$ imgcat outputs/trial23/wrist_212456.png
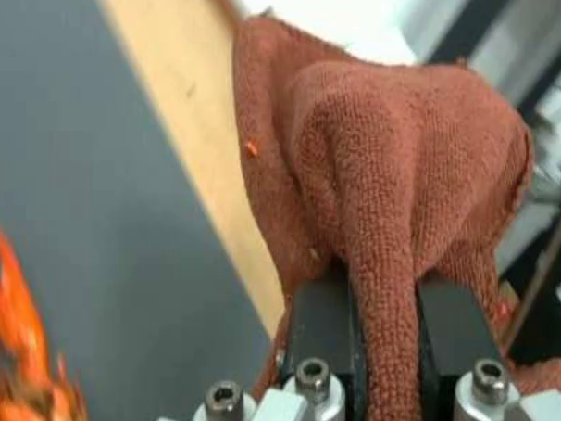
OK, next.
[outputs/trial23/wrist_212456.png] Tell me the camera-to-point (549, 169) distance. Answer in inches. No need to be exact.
62
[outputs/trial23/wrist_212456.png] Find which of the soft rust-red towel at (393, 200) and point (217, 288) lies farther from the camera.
point (217, 288)
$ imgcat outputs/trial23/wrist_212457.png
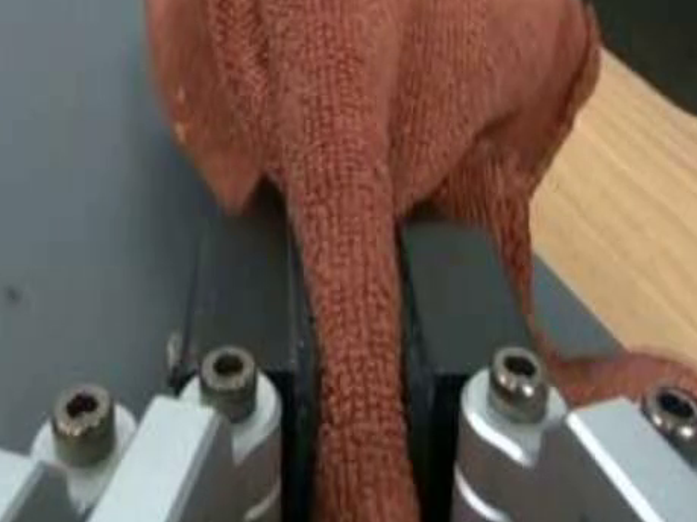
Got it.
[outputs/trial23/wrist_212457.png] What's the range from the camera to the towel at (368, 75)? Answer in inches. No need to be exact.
5
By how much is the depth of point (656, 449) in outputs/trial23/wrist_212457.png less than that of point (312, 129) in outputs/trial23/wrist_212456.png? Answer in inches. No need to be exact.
2
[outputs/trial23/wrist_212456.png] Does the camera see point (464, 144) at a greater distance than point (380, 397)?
Yes
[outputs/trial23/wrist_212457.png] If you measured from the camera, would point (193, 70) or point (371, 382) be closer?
point (371, 382)
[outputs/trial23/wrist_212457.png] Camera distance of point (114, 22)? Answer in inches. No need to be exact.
10
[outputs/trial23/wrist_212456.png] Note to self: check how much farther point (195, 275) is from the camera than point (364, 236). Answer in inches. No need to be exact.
9
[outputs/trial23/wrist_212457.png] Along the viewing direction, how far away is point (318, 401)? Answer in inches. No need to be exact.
4
